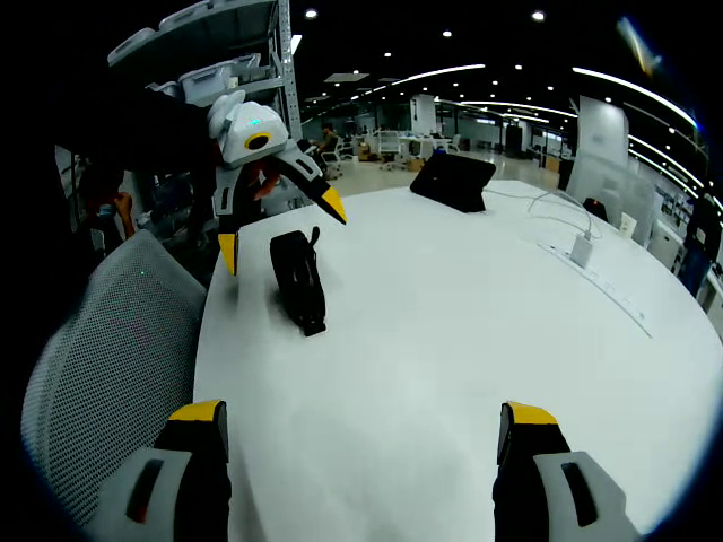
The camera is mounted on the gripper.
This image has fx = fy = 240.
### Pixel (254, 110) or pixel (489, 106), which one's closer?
Pixel (254, 110).

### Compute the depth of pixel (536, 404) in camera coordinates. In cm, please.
14.4 centimetres.

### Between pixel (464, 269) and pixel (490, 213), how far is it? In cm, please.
24.6 centimetres.

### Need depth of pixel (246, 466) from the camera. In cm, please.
13.1 centimetres.

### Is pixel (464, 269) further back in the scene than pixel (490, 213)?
No.

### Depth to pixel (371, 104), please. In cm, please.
479.4 centimetres.

